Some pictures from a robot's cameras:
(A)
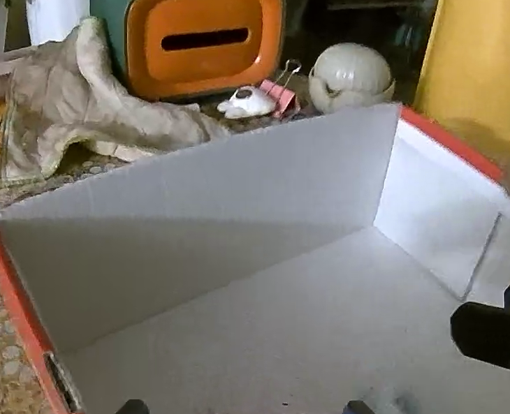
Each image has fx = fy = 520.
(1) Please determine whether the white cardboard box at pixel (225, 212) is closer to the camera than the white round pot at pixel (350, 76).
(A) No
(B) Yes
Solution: B
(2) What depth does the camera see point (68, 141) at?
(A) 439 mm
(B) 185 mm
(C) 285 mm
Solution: A
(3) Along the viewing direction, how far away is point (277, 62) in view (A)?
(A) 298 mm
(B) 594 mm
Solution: B
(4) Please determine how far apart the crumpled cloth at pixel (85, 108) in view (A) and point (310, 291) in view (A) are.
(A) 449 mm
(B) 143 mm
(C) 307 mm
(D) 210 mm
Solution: C
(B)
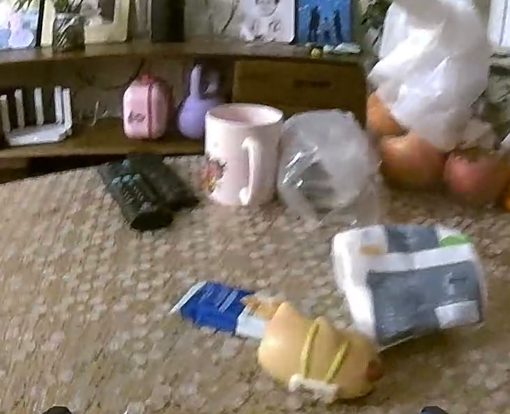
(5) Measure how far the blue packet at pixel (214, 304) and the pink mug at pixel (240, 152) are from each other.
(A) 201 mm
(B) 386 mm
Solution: A
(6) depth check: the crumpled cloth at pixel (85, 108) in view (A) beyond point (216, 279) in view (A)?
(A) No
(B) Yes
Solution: B
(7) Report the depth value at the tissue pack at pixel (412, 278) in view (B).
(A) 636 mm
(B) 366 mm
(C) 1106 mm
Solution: B
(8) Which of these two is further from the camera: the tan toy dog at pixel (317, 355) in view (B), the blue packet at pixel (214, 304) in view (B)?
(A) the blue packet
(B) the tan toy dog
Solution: A
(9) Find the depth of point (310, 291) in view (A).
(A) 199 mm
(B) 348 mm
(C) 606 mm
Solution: B
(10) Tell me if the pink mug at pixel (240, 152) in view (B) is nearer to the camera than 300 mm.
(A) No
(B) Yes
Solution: A
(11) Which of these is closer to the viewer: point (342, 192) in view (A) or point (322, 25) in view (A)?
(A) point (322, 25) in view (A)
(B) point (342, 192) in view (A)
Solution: B
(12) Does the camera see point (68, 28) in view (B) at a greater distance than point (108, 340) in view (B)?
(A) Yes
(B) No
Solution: A
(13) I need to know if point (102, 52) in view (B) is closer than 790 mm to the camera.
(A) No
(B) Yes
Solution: A
